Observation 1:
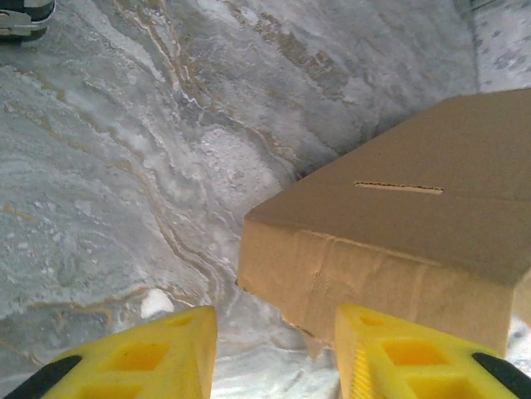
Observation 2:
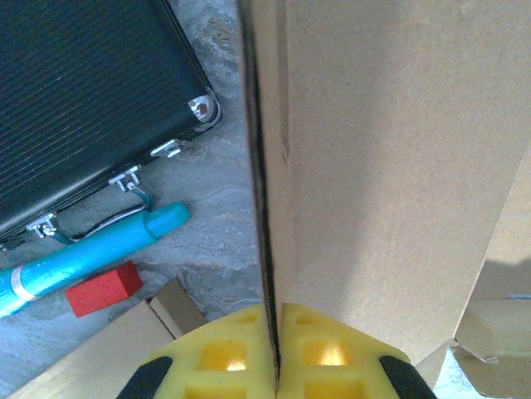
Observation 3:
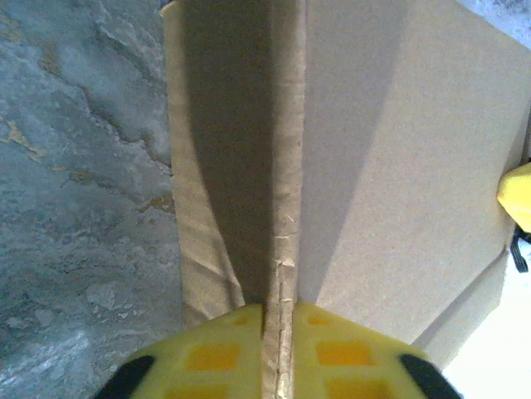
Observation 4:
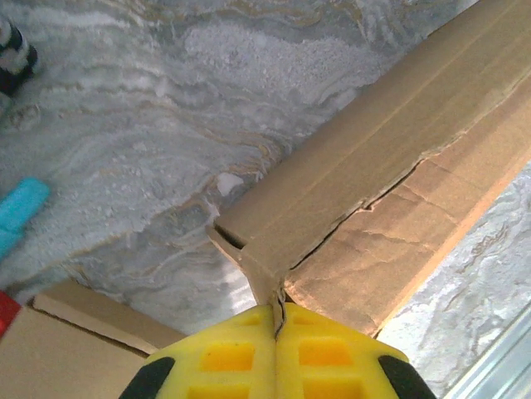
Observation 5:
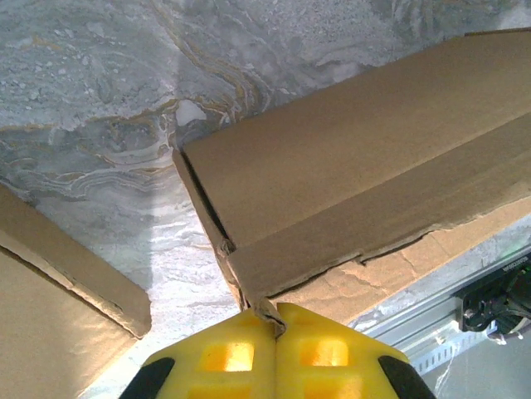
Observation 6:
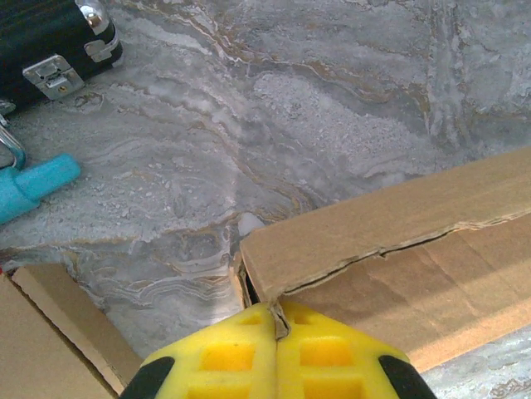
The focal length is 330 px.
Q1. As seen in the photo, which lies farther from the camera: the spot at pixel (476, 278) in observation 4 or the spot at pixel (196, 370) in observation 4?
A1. the spot at pixel (476, 278) in observation 4

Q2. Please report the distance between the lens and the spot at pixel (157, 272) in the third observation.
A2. 11.2 centimetres

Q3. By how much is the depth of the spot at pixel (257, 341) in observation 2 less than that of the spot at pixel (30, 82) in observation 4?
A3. 17.5 centimetres

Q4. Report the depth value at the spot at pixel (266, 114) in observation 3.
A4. 7.9 centimetres

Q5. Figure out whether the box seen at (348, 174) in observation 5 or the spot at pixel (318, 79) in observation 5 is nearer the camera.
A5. the box seen at (348, 174) in observation 5

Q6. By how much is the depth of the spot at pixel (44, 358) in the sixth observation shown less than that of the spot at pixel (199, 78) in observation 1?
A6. 5.3 centimetres

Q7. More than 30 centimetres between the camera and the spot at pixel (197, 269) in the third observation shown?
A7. no

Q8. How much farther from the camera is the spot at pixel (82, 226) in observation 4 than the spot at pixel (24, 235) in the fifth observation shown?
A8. 6.0 centimetres

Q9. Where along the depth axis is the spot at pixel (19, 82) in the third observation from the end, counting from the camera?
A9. 23.1 centimetres

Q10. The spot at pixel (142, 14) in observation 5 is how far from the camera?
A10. 21.1 centimetres

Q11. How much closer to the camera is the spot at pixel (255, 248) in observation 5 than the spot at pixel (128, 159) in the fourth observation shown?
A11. 13.8 centimetres

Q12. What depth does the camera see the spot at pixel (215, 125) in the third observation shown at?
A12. 9.2 centimetres

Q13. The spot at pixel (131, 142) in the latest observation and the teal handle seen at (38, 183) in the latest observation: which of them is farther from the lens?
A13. the spot at pixel (131, 142) in the latest observation

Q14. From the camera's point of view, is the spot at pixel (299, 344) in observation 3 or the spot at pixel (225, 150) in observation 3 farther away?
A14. the spot at pixel (225, 150) in observation 3

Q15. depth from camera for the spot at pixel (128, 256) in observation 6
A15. 24.6 centimetres

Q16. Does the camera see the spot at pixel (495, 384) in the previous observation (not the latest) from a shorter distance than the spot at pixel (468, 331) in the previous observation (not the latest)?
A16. no

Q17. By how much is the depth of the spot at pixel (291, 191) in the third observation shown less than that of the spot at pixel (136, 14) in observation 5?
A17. 12.7 centimetres

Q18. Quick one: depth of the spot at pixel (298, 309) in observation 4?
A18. 8.4 centimetres

